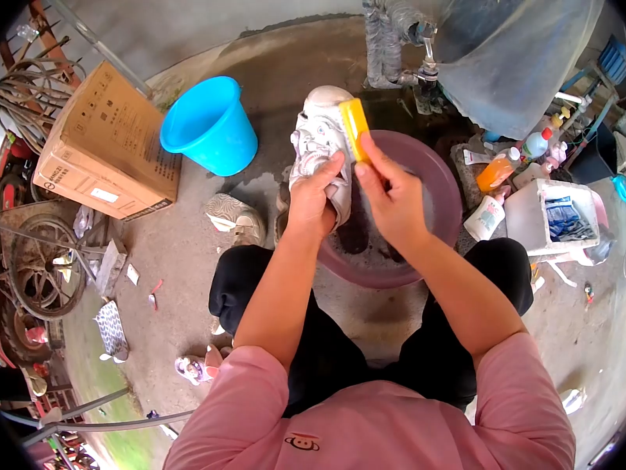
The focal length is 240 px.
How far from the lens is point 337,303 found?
76.3cm

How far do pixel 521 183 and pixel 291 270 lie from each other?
0.70m

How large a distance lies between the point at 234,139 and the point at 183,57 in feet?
4.23

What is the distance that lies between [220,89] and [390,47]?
0.56 m

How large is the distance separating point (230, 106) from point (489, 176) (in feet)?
2.53

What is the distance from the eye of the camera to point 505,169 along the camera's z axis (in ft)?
1.40

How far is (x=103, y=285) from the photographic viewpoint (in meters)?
0.93

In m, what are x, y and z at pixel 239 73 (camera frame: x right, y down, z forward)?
(-0.419, -0.898, 1.076)

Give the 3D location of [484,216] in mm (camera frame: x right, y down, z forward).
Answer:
(441, -45, 502)

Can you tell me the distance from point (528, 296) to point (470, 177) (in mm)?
405

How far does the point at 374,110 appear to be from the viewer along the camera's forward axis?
98.5 centimetres

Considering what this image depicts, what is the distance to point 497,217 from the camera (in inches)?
19.24

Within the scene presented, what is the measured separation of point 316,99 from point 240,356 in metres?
0.32

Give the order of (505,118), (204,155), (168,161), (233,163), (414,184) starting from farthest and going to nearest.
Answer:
(168,161) > (233,163) > (204,155) > (505,118) > (414,184)

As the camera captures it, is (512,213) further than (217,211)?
No

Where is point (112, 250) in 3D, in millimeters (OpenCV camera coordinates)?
(-964, 82, 853)

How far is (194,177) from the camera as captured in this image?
39.27 inches

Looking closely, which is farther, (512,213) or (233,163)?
(233,163)

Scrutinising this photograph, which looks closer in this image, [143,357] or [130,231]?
[143,357]

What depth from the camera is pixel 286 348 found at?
298mm

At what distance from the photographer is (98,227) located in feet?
3.54

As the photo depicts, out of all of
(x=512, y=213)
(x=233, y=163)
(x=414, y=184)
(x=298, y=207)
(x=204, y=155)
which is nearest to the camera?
(x=414, y=184)

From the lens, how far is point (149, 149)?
0.80 metres
